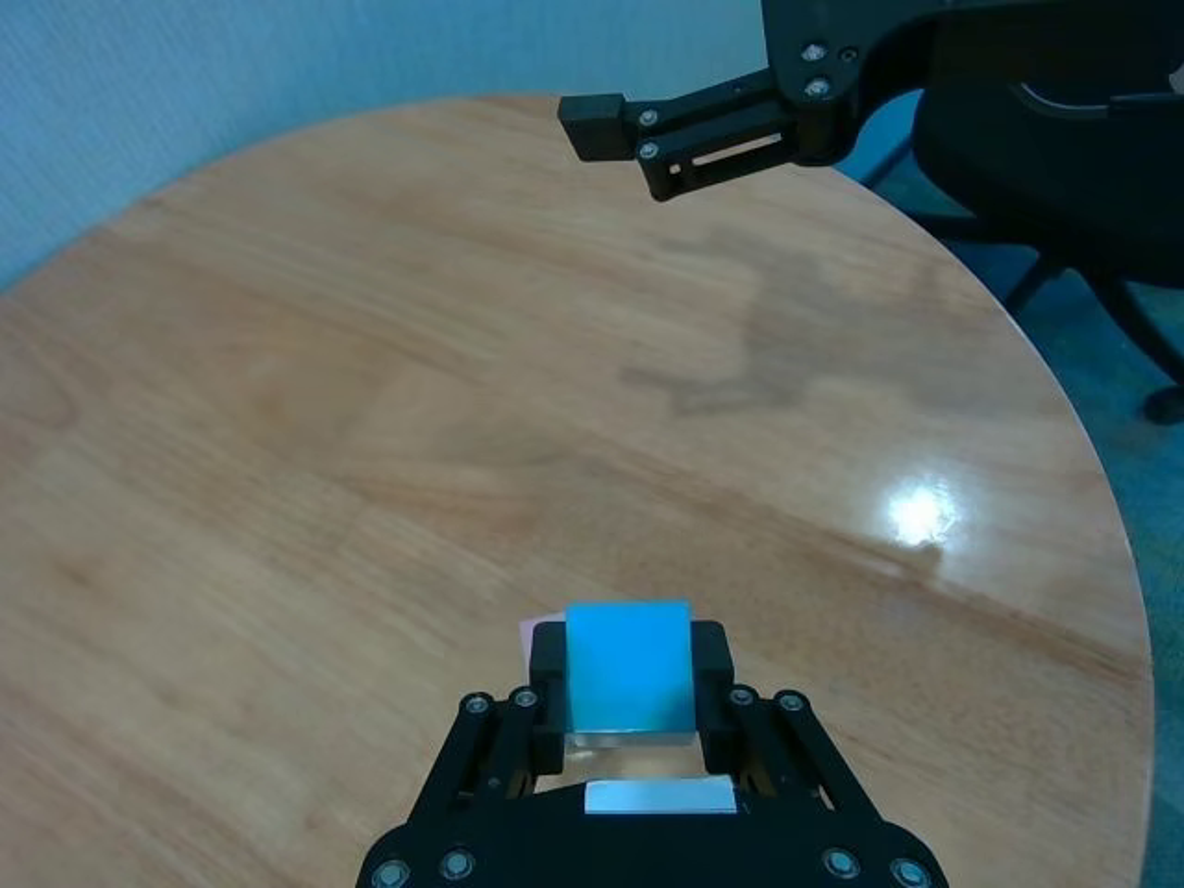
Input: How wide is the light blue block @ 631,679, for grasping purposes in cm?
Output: 2.7
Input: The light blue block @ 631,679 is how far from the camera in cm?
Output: 16.2
